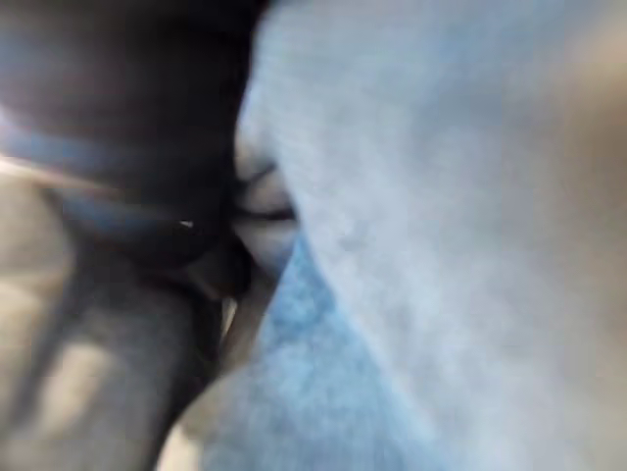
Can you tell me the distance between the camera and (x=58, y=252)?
7.3 centimetres

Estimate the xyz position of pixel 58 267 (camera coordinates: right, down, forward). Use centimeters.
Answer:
(-5.7, 0.4, 7.3)

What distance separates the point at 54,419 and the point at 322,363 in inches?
2.26

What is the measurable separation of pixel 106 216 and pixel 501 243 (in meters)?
0.080

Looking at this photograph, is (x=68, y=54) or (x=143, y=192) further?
(x=143, y=192)

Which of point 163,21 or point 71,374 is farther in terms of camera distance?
point 71,374

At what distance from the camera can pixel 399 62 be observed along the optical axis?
5.3 centimetres

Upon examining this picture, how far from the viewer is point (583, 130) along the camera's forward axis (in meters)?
0.040

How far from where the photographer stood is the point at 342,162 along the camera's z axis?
0.200 ft

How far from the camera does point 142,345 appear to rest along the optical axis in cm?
8.1

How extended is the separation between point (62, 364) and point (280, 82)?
0.262 feet

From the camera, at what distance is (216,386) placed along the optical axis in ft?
0.246

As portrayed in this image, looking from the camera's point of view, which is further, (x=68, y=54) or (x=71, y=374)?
(x=71, y=374)

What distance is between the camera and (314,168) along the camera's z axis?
65mm

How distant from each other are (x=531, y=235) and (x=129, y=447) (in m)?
0.088

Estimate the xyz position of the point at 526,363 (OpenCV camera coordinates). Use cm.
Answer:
(3.0, 1.5, 4.1)

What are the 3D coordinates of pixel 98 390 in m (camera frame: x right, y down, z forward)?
(-0.046, 0.032, 0.071)

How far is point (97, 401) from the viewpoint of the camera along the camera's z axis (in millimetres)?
70

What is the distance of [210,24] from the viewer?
52mm

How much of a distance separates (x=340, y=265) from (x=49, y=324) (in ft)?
0.222

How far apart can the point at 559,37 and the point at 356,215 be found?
0.122ft
